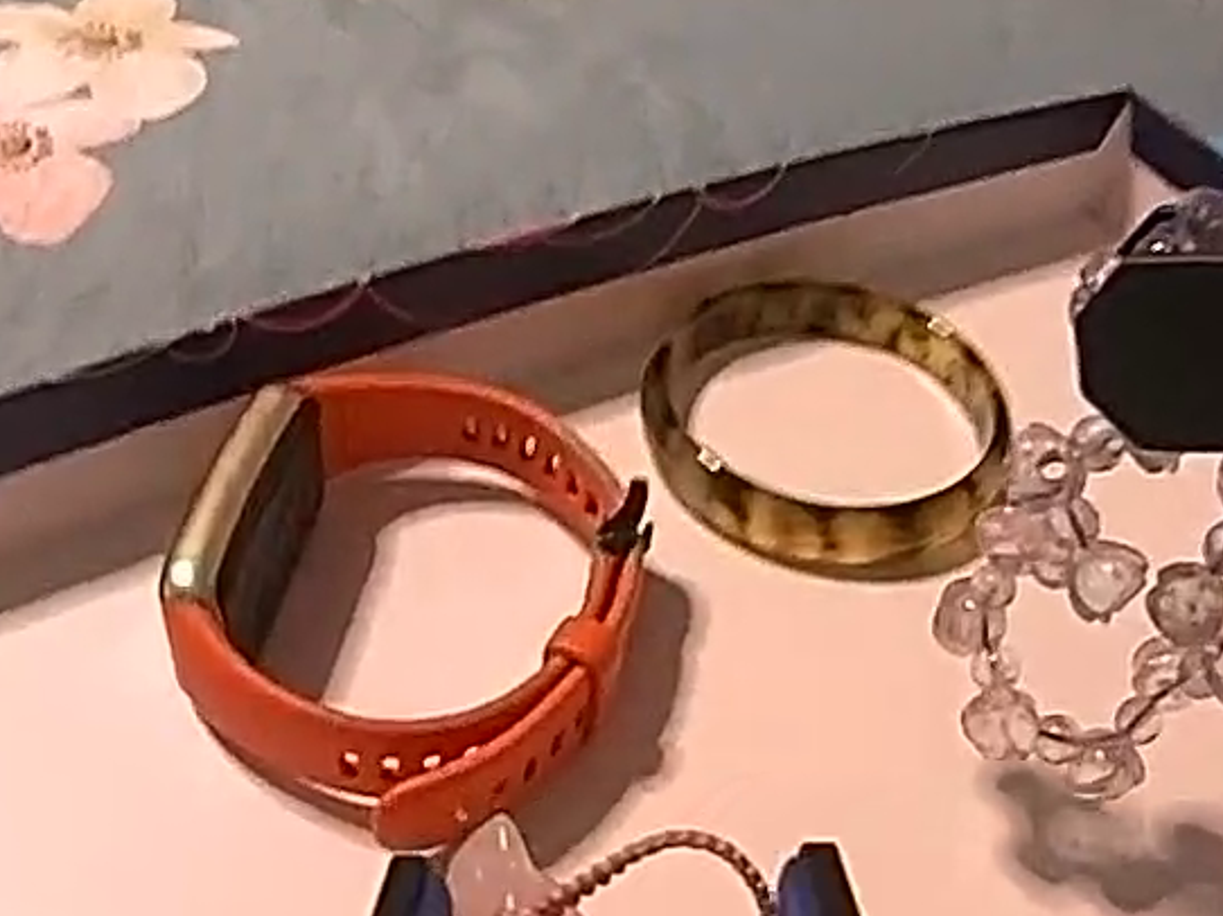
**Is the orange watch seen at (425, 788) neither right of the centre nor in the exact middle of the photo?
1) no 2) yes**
2

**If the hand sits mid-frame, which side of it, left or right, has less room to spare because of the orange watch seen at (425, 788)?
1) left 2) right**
1

